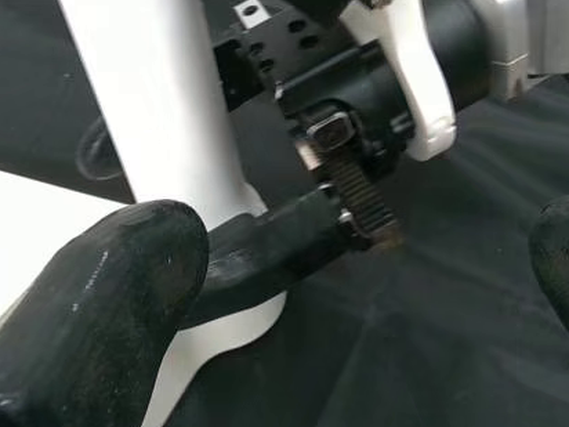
From the lens, the spot at x=281, y=32 is about 17.9 cm away.
Between the spot at x=181, y=274 and the spot at x=444, y=326, the one that lies farther from the camera is the spot at x=444, y=326.
Along the camera's viewing axis, the spot at x=503, y=394 is 20.9 cm out.
Looking through the camera, the spot at x=311, y=350 is about 23.8 cm away.
In this image, the depth of the spot at x=229, y=33 is roughly 20.0 cm.
The distance between the camera and the spot at x=182, y=243 comes out to 9.3 cm.
